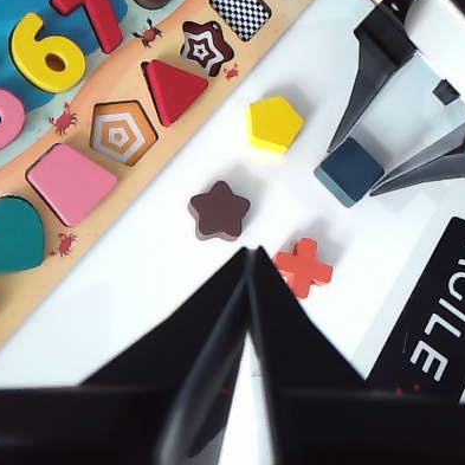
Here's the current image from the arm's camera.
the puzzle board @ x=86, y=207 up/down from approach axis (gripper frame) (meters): 0.051 down
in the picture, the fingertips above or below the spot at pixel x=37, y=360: above
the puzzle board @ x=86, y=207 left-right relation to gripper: left
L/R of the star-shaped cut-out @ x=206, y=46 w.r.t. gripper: left
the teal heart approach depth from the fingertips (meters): 0.092
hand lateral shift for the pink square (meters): 0.101 left
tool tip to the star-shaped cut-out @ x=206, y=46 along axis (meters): 0.208
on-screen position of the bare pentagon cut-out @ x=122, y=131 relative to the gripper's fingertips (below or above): above
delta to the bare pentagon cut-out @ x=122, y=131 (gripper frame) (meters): 0.086 left / 0.026 down / 0.154 forward
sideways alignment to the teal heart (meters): 0.126 left
